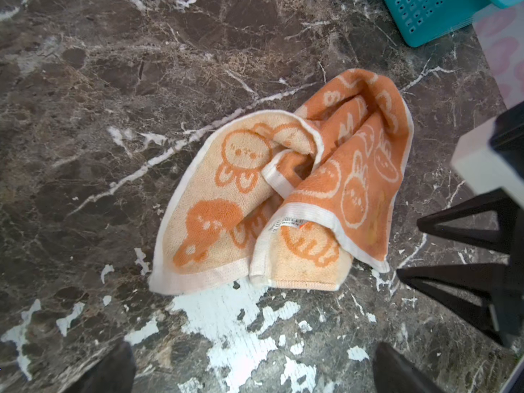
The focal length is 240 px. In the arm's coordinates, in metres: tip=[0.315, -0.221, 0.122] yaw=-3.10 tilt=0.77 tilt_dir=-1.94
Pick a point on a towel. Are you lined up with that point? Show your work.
Towel: pixel (274, 188)
Spot straight below the gripper: (197, 315)
Offset right in the image ≈ 0.059 m
Offset up in the image ≈ 0.100 m
Image right, in the arm's axes = (cos(yaw), sin(yaw)) = (cos(-3.10), sin(-3.10)) = (-0.999, -0.042)
Image up, in the arm's axes = (-sin(yaw), cos(yaw)) = (0.042, -0.999)
Move = offset right × image right + offset up × image up = 0.059 × (-0.999, -0.042) + 0.100 × (0.042, -0.999) = (-0.055, -0.102) m
Goal = tip + move = (0.315, -0.221) + (-0.055, -0.102) = (0.260, -0.323) m
Length of the move = √((-0.055)² + (-0.102)²) = 0.116 m
Lined up (within 0.02 m)? 0.116 ≥ 0.02, so no
